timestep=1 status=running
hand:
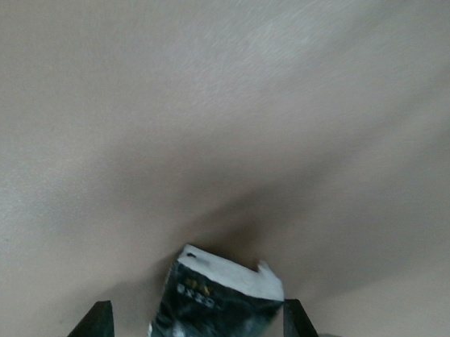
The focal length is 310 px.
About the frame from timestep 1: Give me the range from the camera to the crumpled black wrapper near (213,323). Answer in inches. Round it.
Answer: 6
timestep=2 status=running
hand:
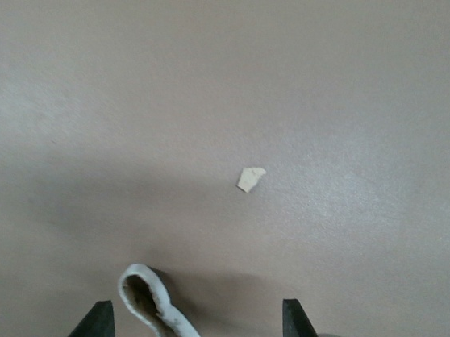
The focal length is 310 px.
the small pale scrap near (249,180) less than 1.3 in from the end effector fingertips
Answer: no
